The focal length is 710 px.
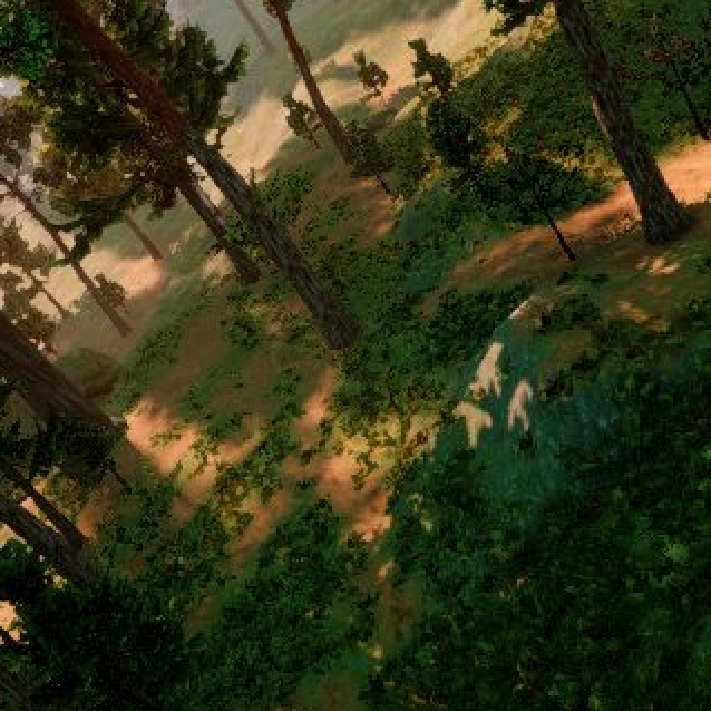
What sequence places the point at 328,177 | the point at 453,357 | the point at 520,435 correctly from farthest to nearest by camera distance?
1. the point at 328,177
2. the point at 453,357
3. the point at 520,435

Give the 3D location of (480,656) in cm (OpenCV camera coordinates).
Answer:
(188, 463, 1103)

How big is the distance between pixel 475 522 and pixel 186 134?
14821 mm

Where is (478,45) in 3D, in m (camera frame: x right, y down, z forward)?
(6.03, -15.54, 36.47)

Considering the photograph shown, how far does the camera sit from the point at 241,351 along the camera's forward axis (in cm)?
2922

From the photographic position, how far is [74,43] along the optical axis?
1106 inches

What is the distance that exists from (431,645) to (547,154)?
16.0 meters

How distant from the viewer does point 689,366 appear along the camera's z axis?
12078 millimetres

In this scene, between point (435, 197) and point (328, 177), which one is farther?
point (328, 177)

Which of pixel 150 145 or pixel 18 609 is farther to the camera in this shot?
pixel 150 145

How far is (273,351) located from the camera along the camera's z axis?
91.1ft

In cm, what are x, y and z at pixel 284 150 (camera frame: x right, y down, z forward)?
(-516, -1440, 5015)

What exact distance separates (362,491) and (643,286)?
8.27 m

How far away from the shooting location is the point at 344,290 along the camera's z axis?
27.5 metres

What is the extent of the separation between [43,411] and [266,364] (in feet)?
30.8

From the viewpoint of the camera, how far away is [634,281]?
14.6 metres

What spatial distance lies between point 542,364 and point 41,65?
15.0 meters

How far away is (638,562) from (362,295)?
18859 mm

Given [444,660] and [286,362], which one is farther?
[286,362]

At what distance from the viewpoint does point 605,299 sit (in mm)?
14322

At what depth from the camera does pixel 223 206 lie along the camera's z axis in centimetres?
5077

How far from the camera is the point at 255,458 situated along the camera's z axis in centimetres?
2241

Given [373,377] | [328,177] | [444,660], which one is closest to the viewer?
[444,660]
